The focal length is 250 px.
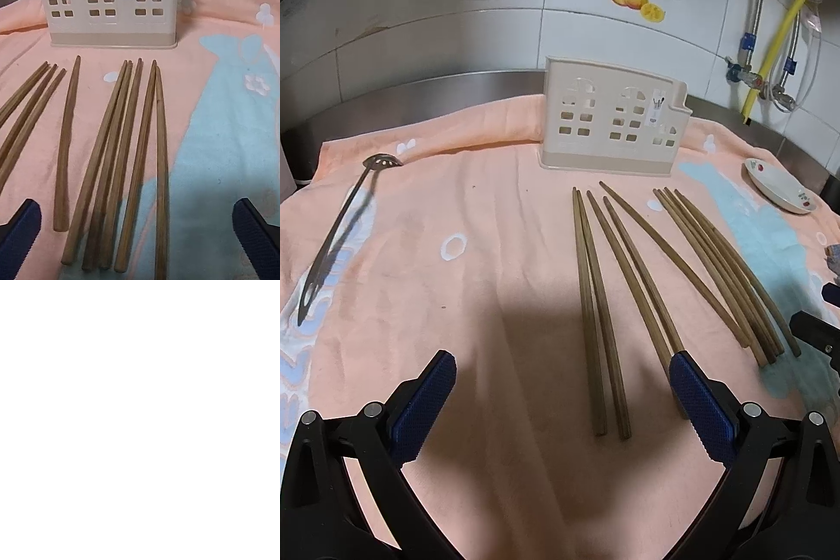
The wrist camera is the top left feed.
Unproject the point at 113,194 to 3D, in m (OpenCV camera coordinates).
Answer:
(-0.019, 0.038, 0.172)

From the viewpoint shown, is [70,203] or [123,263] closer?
[123,263]

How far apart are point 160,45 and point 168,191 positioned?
0.22 meters

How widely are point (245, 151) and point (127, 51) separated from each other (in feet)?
0.67

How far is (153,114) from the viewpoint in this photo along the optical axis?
234 mm

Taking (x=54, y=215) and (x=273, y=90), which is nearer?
(x=54, y=215)

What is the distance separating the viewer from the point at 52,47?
34.0 centimetres

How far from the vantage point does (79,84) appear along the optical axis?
27.0 cm

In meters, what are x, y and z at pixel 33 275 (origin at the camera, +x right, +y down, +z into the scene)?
(-0.069, 0.090, 0.134)

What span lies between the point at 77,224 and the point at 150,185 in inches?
2.35

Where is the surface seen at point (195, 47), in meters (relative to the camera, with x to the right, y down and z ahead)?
(0.078, -0.128, 0.324)

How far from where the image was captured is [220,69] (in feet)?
0.93

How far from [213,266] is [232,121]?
13.6 centimetres

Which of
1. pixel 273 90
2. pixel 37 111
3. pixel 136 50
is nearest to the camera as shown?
pixel 37 111

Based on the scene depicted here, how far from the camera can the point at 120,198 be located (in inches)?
6.90

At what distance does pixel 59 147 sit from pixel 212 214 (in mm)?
133

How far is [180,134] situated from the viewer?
0.705 ft

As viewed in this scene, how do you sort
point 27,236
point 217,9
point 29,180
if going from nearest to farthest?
point 27,236 < point 29,180 < point 217,9

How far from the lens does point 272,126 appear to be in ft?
0.71

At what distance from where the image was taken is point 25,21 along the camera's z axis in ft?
1.24

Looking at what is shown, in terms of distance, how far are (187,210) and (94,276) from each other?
7.7cm

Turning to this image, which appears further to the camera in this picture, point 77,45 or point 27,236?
point 77,45

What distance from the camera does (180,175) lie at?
18.6cm
